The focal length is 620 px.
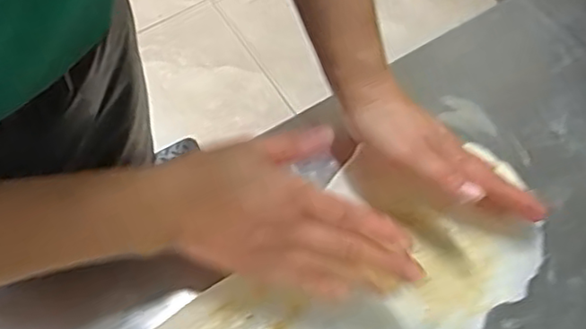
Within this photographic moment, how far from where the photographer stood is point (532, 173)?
1.730 ft

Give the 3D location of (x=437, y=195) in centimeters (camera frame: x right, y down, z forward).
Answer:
(10.9, 2.6, 50.8)

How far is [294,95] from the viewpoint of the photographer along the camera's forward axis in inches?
59.35

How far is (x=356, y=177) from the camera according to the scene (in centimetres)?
51.3

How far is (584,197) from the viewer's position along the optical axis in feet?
1.738

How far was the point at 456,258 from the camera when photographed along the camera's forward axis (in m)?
0.488

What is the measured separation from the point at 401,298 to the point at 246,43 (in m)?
1.183

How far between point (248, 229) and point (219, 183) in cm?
3.4

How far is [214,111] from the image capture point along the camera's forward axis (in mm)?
1482

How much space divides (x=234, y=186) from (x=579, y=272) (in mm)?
286

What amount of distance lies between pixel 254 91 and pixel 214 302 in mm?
1114

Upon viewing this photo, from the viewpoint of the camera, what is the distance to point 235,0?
5.163 ft

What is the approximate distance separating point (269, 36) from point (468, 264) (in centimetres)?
115.4

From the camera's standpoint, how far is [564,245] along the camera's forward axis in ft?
1.660

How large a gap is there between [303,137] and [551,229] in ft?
0.751

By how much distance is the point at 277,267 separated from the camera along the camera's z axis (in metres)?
0.393

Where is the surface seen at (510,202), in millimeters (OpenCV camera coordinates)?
(152, 28, 472)

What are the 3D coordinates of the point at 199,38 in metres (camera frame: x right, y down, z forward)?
(-0.245, -0.316, 1.555)

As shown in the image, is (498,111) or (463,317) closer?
(463,317)
